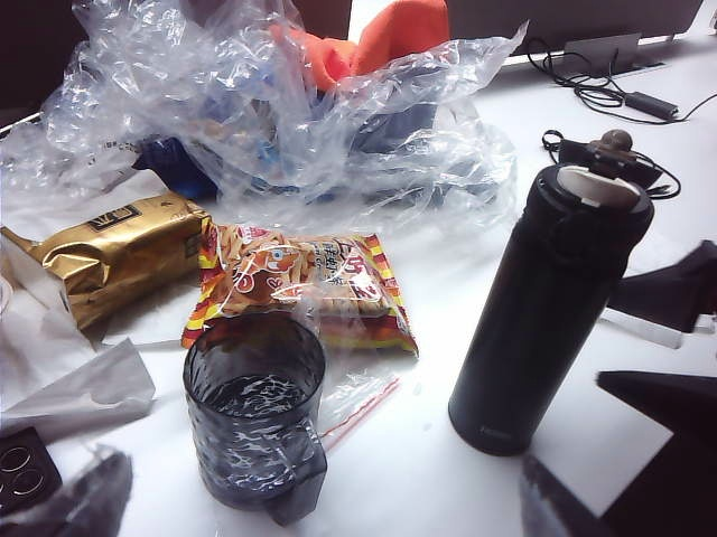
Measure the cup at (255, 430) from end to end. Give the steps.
Physical size: about 11.8 cm
Edge pixels: (253, 314), (257, 509)
Size in the image = sqrt((257 - 253)^2 + (509 - 314)^2) = 195 px
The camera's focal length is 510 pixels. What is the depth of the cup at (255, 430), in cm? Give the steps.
Depth = focal length * physical size / size in the image = 510 * 11.8 / 195 = 30.9 cm
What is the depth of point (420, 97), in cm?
48.4
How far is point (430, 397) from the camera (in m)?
0.40
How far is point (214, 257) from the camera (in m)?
0.40
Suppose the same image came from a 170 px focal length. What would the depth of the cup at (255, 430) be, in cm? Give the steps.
Depth = focal length * physical size / size in the image = 170 * 11.8 / 195 = 10.3 cm
